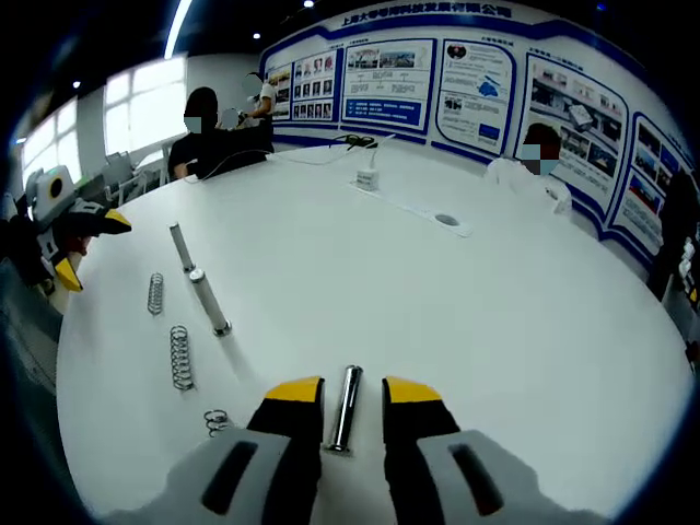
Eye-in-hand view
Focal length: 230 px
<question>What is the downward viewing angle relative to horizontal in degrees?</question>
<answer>about 37°</answer>
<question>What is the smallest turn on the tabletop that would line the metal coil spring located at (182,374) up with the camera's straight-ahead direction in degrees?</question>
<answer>about 30°</answer>
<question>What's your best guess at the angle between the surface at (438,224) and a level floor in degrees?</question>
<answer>about 0°</answer>
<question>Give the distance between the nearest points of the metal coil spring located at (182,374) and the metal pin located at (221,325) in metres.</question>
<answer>about 0.024 metres</answer>
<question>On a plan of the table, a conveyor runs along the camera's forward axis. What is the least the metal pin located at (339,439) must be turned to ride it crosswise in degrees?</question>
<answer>about 81°</answer>
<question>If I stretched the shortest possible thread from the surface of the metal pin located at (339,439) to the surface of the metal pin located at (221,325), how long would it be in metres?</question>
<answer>about 0.095 metres</answer>
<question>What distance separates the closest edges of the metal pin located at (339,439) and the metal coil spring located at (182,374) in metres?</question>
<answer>about 0.098 metres</answer>
